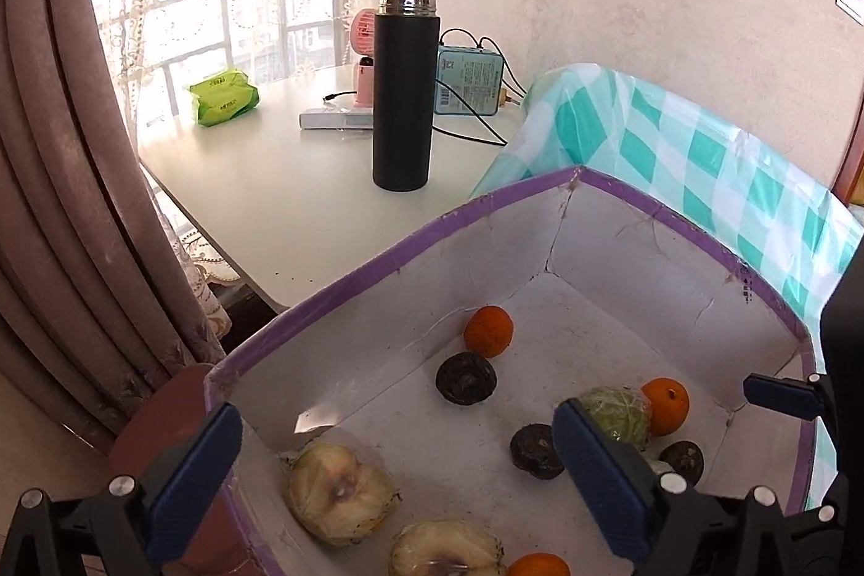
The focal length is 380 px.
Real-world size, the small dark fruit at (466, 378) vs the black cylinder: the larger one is the black cylinder.
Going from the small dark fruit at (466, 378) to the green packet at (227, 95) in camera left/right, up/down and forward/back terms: 374 mm left, 444 mm up and 344 mm forward.
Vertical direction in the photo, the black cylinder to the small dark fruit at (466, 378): down.
